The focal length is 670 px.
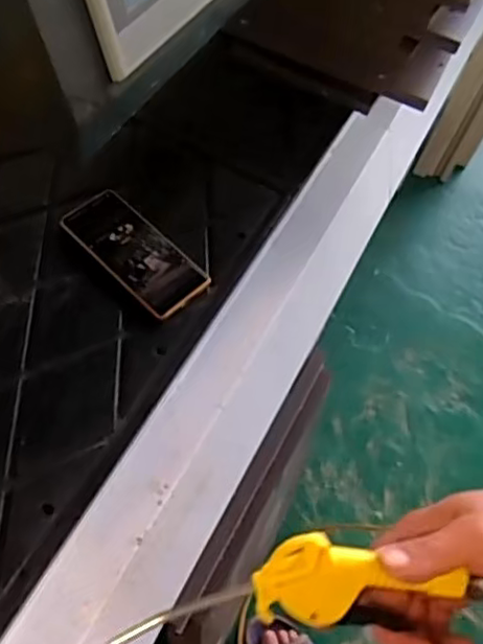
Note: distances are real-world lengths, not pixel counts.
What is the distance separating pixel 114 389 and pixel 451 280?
4.858ft

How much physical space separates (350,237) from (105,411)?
1.671ft

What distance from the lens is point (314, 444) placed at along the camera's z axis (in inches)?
61.54

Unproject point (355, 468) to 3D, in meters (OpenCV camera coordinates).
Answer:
(0.242, 0.315, 1.545)

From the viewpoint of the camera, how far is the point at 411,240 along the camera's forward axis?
1.959m

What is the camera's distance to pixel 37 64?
336mm

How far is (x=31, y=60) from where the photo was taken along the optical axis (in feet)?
1.104

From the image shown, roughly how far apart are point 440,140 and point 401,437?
0.895m

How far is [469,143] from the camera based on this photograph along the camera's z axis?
2166 mm

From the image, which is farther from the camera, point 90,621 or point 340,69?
point 340,69

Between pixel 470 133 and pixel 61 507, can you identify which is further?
pixel 470 133

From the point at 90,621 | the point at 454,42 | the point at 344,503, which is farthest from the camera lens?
the point at 344,503

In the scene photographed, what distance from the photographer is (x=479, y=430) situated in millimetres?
1680

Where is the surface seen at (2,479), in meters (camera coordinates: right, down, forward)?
(-0.204, 0.134, 0.562)

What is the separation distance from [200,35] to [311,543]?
34.2 centimetres

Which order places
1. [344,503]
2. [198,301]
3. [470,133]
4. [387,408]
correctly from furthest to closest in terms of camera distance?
[470,133], [387,408], [344,503], [198,301]

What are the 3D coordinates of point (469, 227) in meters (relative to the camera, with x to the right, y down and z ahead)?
(0.665, -0.287, 2.063)

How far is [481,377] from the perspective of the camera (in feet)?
5.799

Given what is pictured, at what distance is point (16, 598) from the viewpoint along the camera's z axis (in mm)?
519

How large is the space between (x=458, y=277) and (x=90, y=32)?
1.729m

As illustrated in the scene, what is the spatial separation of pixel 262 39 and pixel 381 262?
1.137 meters

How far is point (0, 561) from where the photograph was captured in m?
0.532

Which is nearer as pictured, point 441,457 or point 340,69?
point 340,69
